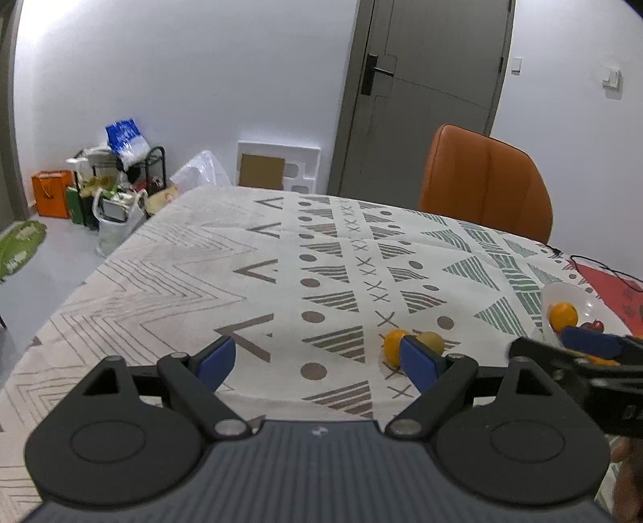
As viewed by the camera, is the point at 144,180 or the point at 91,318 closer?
the point at 91,318

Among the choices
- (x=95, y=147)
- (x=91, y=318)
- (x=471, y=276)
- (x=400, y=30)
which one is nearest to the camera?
(x=91, y=318)

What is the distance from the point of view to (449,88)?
1.313m

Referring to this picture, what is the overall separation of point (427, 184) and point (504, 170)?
30.2 centimetres

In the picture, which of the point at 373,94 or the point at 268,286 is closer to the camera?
the point at 268,286

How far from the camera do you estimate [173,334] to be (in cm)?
20.4

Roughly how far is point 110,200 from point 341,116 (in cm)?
131.2

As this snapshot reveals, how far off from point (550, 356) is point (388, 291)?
17.4cm

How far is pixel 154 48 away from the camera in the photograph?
1.163 m

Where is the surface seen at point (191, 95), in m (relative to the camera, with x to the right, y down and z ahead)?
(-0.713, -0.966, 1.357)

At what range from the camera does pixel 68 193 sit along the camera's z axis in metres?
1.439

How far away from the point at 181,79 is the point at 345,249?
1.618 m

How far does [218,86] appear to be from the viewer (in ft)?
4.397

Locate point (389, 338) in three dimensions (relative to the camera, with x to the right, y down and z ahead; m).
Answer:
(0.054, 0.053, 0.220)

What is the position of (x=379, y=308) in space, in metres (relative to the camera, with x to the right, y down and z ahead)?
(0.053, 0.035, 0.259)

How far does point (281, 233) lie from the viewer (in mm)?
355

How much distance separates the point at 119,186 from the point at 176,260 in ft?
5.012

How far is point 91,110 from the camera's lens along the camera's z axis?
1318 millimetres

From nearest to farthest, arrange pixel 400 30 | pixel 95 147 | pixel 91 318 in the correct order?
pixel 91 318, pixel 400 30, pixel 95 147

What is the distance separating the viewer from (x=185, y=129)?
146.6cm

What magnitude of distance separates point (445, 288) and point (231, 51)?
1.613m

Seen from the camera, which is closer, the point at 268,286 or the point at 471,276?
the point at 268,286

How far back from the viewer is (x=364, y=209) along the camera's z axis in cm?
45.2
